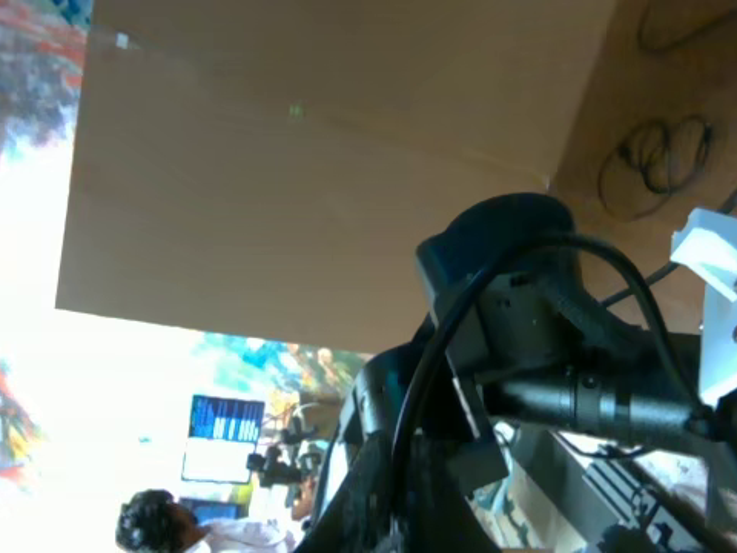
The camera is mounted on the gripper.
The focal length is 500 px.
Point (575, 137) sits 0.87 m from the camera.
Checking point (137, 415) against point (247, 300), the one with less depth is point (247, 300).
By my estimate, point (31, 470) is 2.38 m from the camera.
In camera coordinates, point (155, 389) has a depth of 2.40 m.
As for point (45, 529) and point (524, 283), the farther away is point (45, 529).
